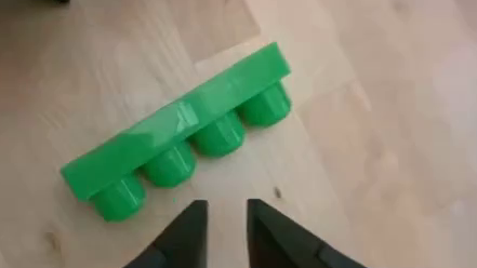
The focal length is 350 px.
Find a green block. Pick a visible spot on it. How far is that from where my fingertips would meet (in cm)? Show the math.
Where the fingertips would meet: at (227, 212), depth ≈ 10.9 cm
Green block: at (244, 96), depth ≈ 17.9 cm
Forward = object depth - fingertip depth = 17.9 - 10.9 = 7.0 cm
Right of the fingertips ≈ 1.6 cm
Down from the fingertips ≈ -4.7 cm
Total distance = √(forward² + right² + down²) = √(7.0² + 1.6² + (-4.7)²) = 8.6 cm
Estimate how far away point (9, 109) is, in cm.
19.2
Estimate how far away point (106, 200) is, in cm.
17.1
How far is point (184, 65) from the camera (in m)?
0.21
